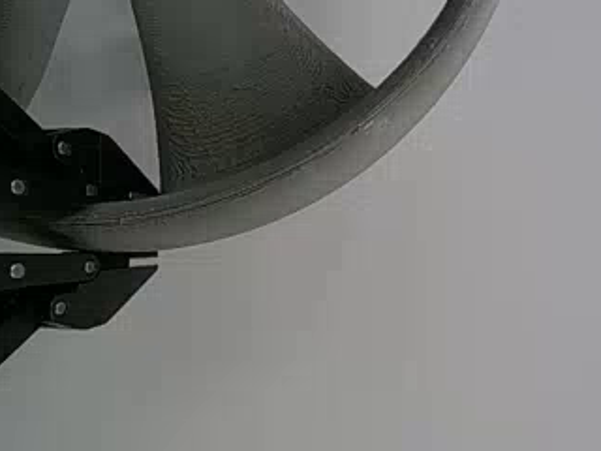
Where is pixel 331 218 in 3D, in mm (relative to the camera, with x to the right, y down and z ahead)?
(20, -4, 260)

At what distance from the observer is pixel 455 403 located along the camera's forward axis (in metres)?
0.245

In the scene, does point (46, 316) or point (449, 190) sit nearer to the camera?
point (46, 316)

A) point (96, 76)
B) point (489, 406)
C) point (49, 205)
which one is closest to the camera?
point (49, 205)

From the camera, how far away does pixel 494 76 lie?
0.260m

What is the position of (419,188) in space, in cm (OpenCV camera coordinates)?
(7.7, -2.4, 25.7)

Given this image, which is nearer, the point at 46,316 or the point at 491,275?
the point at 46,316

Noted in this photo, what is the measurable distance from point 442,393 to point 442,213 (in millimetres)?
113

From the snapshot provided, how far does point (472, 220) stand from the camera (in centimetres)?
25.4

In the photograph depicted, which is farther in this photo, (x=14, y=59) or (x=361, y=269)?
(x=361, y=269)

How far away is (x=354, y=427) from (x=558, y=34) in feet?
0.946

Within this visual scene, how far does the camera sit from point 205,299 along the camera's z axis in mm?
260

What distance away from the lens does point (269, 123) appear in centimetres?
13.5

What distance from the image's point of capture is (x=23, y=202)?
10.3 cm

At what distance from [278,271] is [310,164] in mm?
157

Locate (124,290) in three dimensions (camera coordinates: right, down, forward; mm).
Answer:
(-55, 20, 130)

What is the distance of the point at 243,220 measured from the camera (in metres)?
0.118

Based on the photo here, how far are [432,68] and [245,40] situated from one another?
0.219ft

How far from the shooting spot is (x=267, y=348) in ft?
0.836

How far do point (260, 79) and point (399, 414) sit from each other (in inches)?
8.35

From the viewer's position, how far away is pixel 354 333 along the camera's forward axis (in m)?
0.253

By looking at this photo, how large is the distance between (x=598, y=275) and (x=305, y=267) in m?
0.187

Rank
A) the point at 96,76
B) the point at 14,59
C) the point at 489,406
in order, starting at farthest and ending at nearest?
the point at 96,76, the point at 489,406, the point at 14,59
